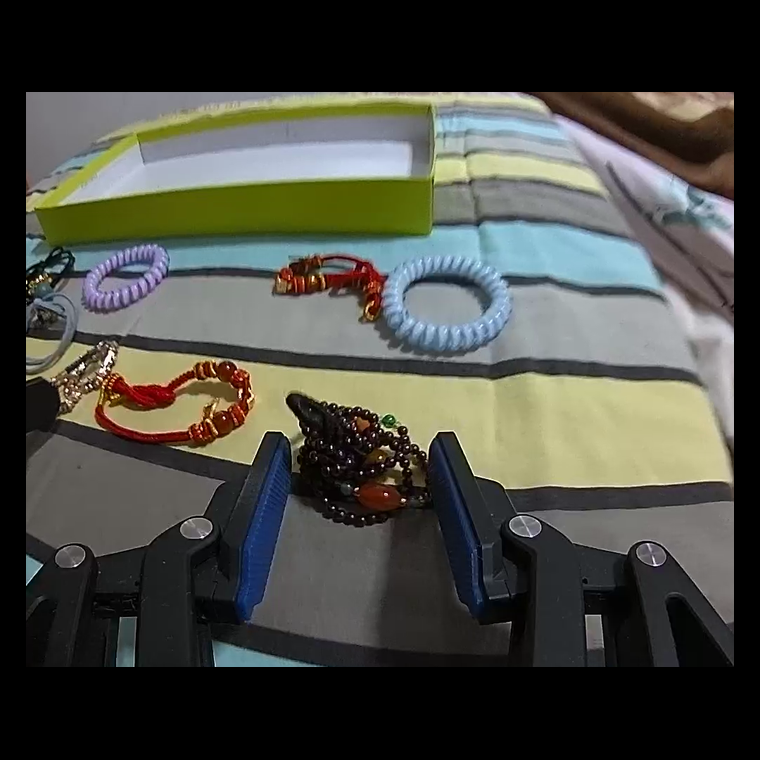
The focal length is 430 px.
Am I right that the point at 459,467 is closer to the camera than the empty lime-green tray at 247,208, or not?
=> yes
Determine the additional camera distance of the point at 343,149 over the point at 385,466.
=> 17.5cm
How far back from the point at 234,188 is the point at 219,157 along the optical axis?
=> 11.0cm
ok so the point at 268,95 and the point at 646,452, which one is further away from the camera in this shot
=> the point at 268,95
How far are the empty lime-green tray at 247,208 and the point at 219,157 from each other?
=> 15.3cm
